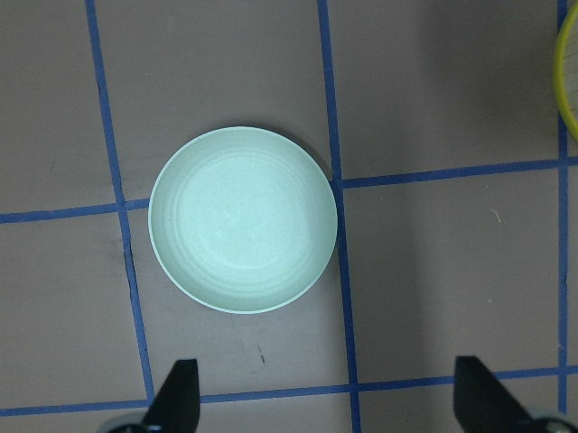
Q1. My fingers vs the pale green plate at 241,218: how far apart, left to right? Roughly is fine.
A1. Just about 0.07 metres left.

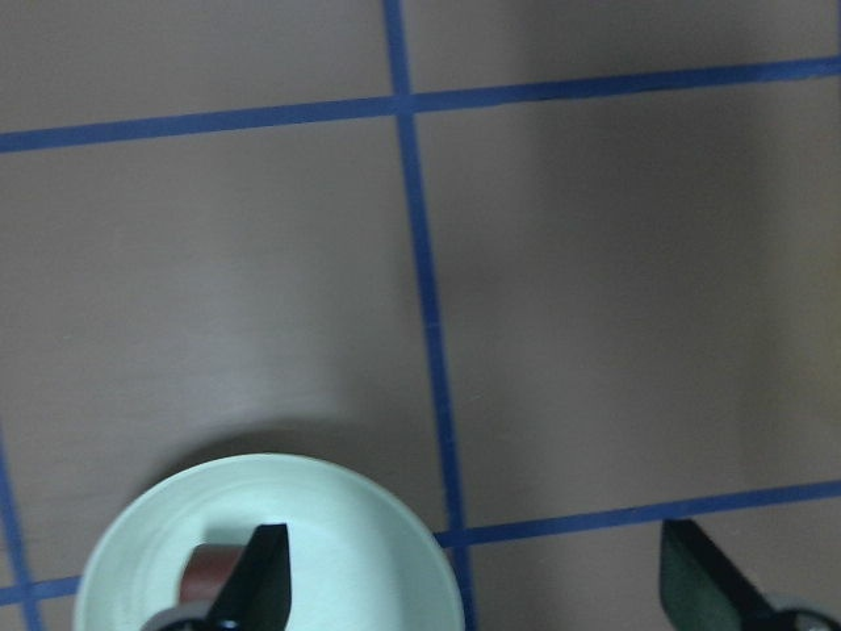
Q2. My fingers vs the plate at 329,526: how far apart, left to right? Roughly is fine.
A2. Just about 0.06 metres left.

